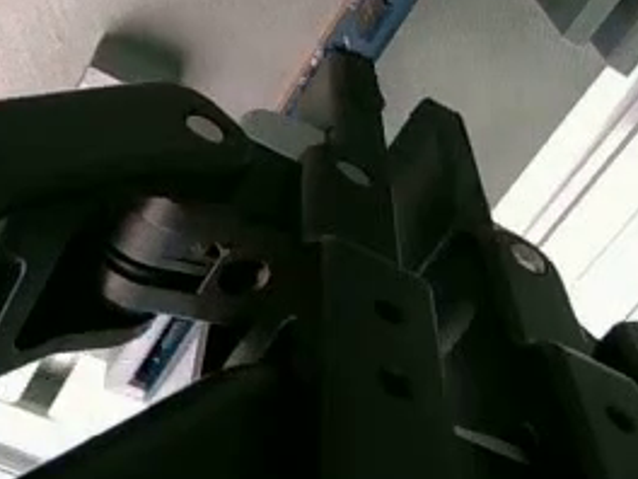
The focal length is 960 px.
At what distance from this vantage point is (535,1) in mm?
176

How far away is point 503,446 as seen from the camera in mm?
99

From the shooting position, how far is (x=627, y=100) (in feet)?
0.662

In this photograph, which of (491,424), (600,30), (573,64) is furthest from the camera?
(573,64)

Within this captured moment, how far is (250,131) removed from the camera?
125mm

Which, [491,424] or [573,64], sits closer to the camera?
[491,424]

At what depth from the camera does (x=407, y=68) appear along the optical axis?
0.190 m

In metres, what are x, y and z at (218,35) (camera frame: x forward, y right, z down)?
(0.184, -0.019, -0.040)

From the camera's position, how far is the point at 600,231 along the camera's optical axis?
0.722ft

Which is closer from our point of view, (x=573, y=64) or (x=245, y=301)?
(x=245, y=301)

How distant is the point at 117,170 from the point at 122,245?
0.46 inches

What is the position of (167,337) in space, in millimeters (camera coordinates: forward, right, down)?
(196, -31, 20)

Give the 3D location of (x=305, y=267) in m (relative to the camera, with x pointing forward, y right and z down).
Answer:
(0.104, -0.001, 0.003)

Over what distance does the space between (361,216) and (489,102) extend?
0.089 metres

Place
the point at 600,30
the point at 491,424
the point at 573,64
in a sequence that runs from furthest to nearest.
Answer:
the point at 573,64 > the point at 600,30 > the point at 491,424

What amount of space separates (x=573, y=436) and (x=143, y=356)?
12.3 centimetres

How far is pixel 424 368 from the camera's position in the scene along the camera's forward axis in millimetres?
91

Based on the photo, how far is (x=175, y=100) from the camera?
11.8cm

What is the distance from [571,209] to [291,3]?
0.081 meters

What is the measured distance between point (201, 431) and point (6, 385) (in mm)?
174

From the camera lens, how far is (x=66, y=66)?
0.186 meters

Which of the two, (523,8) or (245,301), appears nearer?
(245,301)
